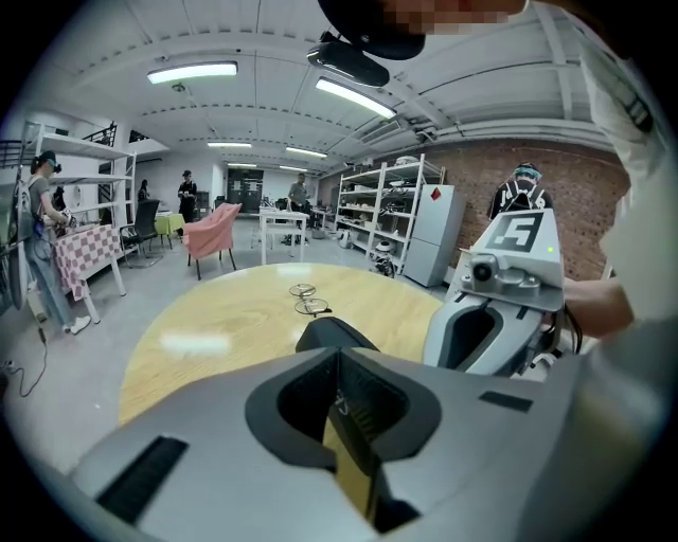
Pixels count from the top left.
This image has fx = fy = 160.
1. Tell me how much more distant the spot at pixel (x=406, y=257) is than the fridge near (x=430, y=233). Give it in metres. A rough figure will do.
0.5 m
2. Tell me how much more distant the spot at pixel (x=334, y=155) is than the spot at pixel (x=410, y=255). Give it in metres. A rough figure will do.
2.3 m
3. Tell me how much more distant the spot at pixel (x=229, y=165) is than the spot at pixel (x=463, y=224). Give it in metres. A rough figure will do.
2.4 m
4. Between the spot at pixel (x=248, y=294) and the spot at pixel (x=233, y=348), which is at greater depth?
the spot at pixel (x=248, y=294)
5. Judging from the image, how far is the spot at pixel (x=463, y=224) from the fridge near (x=430, y=233) in metres? A rough figure will do.
0.7 m
6. what's the real distance the spot at pixel (x=410, y=255) to the spot at pixel (x=334, y=155)
Give it in metres. A rough figure will do.
4.6 m
